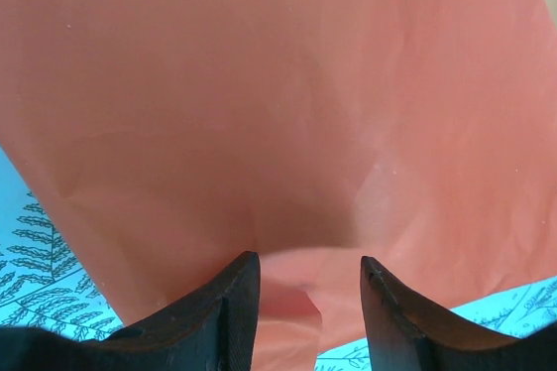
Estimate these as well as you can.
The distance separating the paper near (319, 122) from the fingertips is 5 centimeters.
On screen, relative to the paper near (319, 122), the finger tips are lower.
